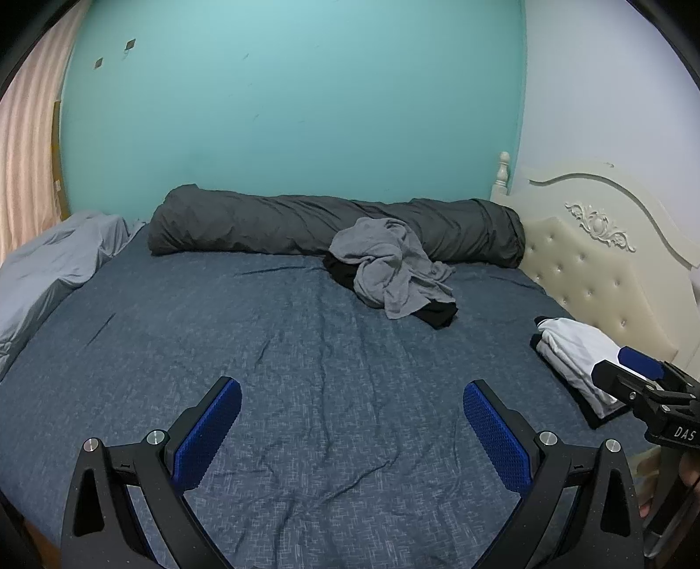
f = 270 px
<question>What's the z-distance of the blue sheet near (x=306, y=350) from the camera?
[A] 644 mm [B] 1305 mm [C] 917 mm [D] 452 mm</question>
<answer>A</answer>
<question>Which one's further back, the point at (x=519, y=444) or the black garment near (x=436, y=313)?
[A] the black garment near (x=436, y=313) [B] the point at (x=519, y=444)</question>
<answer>A</answer>
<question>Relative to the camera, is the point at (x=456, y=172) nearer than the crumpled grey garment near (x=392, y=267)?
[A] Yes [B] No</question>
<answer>B</answer>
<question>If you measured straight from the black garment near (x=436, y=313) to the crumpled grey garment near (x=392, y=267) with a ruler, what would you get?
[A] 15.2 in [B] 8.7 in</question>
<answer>B</answer>
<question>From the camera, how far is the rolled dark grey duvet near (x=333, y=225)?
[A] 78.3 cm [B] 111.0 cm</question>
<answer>B</answer>
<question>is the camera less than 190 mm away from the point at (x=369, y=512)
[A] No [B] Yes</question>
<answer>A</answer>
